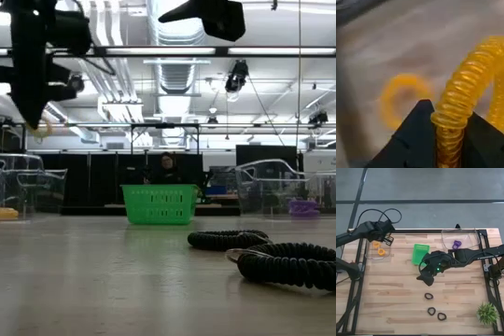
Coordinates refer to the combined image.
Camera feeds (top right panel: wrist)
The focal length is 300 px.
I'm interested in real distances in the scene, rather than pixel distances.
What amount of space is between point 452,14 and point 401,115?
0.376 ft

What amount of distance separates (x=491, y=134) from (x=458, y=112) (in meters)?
0.011

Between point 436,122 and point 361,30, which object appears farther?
point 361,30

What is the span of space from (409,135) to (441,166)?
0.054 ft

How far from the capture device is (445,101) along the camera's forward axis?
0.085 metres

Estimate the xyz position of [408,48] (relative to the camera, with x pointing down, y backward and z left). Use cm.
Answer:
(-3.7, -30.5, 1.2)

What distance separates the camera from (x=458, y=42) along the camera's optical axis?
0.289 metres

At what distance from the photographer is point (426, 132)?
80 mm

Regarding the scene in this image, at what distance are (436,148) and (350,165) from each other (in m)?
0.247

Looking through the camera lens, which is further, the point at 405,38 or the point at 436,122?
the point at 405,38

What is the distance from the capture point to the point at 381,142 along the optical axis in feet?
1.024

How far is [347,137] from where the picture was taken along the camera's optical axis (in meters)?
0.314

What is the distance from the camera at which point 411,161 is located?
0.066m

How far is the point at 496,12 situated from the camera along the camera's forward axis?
27.8 cm

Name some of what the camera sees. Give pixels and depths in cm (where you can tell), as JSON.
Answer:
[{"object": "orange-yellow spring keychain", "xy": [483, 83]}, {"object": "coil", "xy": [447, 142], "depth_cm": 8.4}]

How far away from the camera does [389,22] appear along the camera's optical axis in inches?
12.32

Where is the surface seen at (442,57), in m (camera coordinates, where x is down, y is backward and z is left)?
(-0.027, -0.294, -0.022)
